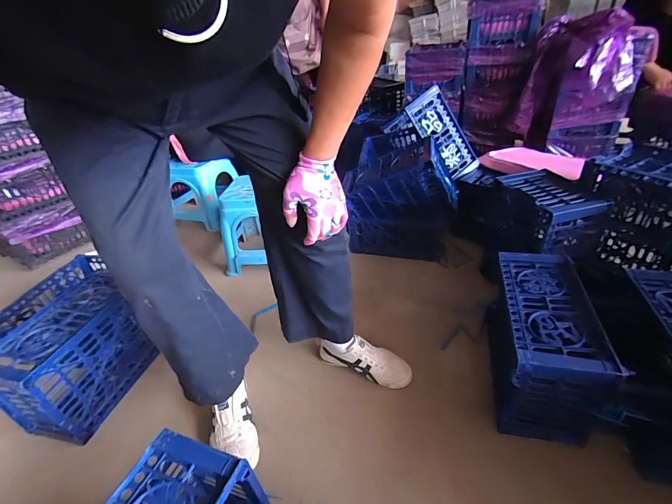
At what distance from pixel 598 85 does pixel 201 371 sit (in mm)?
1534

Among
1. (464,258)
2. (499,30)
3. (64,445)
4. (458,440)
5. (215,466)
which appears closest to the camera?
(215,466)

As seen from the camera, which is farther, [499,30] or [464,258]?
[499,30]

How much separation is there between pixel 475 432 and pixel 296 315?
1.504 ft

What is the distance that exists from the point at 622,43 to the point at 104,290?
5.814 feet

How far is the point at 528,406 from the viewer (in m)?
0.615

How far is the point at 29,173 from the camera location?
4.497 ft

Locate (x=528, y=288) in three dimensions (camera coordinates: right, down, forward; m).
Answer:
(0.435, 0.084, 0.740)

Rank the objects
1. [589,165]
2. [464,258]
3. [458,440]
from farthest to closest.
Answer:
[464,258], [589,165], [458,440]

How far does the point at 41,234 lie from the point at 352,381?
147.9cm

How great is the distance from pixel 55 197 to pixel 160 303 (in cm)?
134.0

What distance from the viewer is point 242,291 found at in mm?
1218

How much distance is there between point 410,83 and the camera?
4.959ft

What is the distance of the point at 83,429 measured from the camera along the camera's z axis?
0.774 metres

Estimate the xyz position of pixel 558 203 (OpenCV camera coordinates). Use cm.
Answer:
(56.3, -12.2, 83.1)

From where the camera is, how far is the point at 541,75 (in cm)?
129.0

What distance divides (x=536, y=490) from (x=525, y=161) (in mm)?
1372

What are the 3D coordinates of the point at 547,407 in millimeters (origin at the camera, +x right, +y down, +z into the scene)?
(383, 281, 585)

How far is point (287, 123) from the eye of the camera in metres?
0.544

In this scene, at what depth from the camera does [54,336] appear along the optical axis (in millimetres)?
738

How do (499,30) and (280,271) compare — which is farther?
(499,30)

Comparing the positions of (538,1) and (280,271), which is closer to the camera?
(280,271)

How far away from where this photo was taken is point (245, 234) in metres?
1.465
